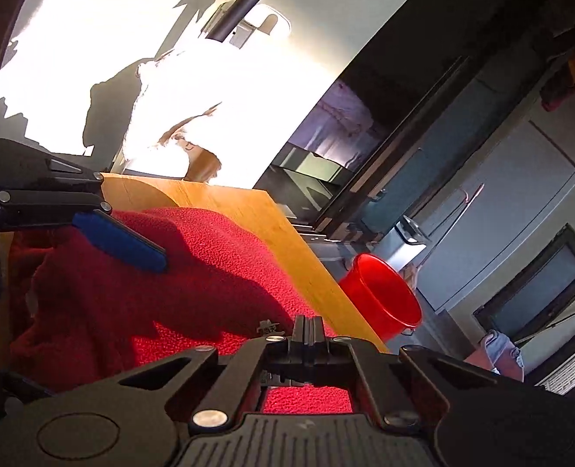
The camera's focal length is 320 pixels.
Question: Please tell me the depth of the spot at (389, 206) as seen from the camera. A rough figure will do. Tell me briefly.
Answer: The spot at (389, 206) sits 96in from the camera.

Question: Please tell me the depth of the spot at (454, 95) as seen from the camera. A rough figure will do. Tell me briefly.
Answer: The spot at (454, 95) sits 54in from the camera.

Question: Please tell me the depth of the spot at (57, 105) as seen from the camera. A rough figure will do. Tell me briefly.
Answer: The spot at (57, 105) sits 19in from the camera.

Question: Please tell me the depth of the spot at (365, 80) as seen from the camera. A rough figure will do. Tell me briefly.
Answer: The spot at (365, 80) sits 70in from the camera.

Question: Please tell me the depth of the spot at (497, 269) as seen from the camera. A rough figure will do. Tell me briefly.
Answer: The spot at (497, 269) sits 79in from the camera.

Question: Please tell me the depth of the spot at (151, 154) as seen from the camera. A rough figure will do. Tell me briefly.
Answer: The spot at (151, 154) sits 16in from the camera.

